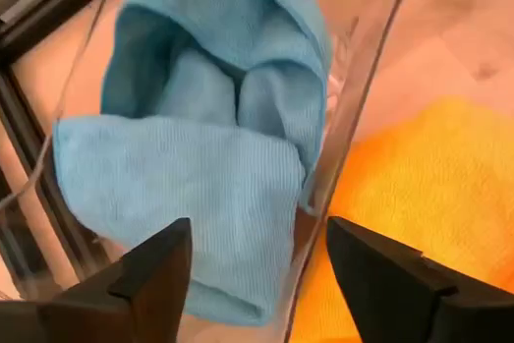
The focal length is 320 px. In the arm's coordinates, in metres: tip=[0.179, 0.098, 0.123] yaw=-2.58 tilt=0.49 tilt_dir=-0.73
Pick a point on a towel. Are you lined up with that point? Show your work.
Towel: pixel (196, 150)
Going straight down, the gripper lands at: (265, 229)
Error right in the picture ~ -0.040 m
Error up in the picture ~ 0.046 m
Picture right, in the arm's axes = (cos(yaw), sin(yaw)) = (cos(-2.58), sin(-2.58)) = (-0.846, -0.533)
Picture up, in the arm's axes = (-sin(yaw), cos(yaw)) = (0.533, -0.846)
Move = error right * picture right + error up * picture up = -0.040 * (-0.846, -0.533) + 0.046 * (0.533, -0.846) = (0.058, -0.018) m
Goal = tip + move = (0.179, 0.098) + (0.058, -0.018) = (0.237, 0.080) m
Distance to move = sqrt(0.058**2 + (-0.018)**2) = 0.061 m
Lined up (within 0.02 m)? 0.061 >= 0.02, so no
